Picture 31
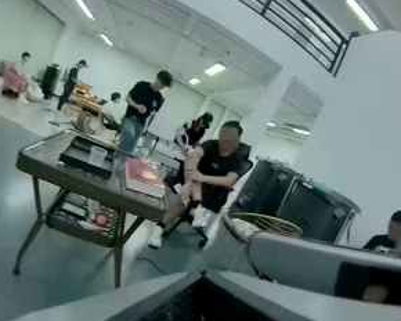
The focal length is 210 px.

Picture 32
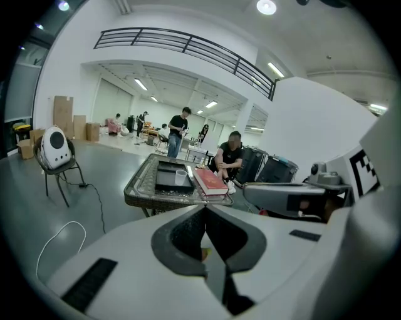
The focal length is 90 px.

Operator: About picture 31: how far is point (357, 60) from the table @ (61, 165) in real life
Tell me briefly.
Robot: About 4.05 m apart.
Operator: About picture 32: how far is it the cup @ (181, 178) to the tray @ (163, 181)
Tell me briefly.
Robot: Around 0.11 m.
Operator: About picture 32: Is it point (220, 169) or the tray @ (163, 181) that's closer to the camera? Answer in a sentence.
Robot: The closer one is the tray @ (163, 181).
